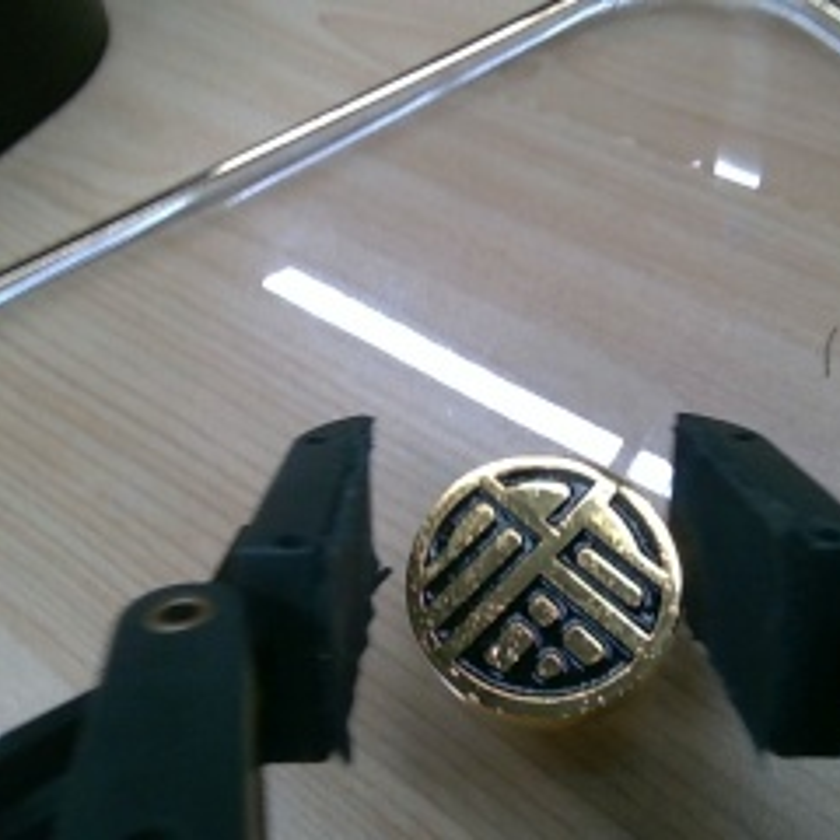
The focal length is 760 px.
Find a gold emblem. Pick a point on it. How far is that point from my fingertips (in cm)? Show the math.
Where the fingertips would meet: pixel (517, 464), depth ≈ 11.2 cm
Gold emblem: pixel (544, 568), depth ≈ 9.2 cm
Ahead = object depth - fingertip depth = 9.2 - 11.2 = -2.0 cm
Right of the fingertips ≈ 0.2 cm
Down from the fingertips ≈ 1.1 cm
Straight-line distance = √(ahead² + right² + down²) = √((-2.0)² + 0.2² + 1.1²) = 2.3 cm
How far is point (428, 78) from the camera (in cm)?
18.5
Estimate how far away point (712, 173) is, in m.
0.157
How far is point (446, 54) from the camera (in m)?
0.189
